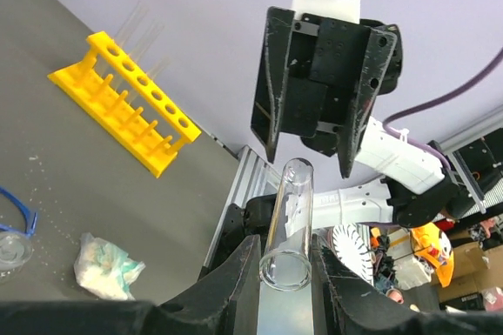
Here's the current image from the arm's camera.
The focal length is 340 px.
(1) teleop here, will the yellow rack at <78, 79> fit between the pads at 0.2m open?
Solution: Yes.
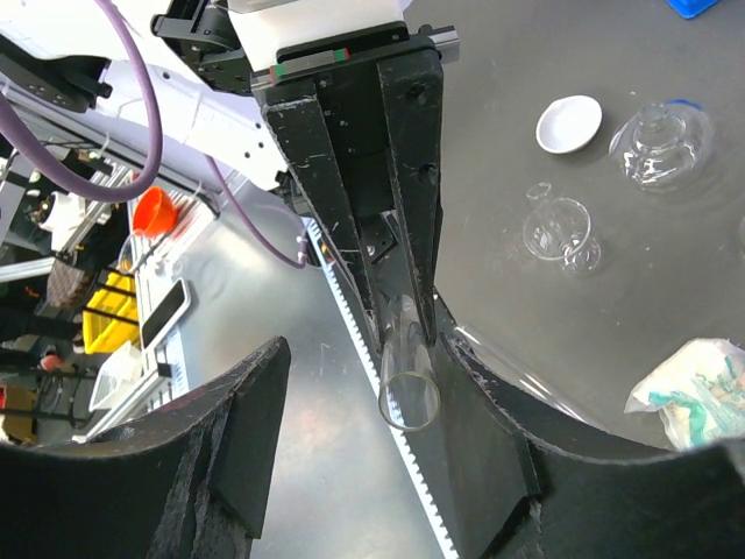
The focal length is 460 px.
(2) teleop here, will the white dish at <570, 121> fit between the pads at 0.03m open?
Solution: No.
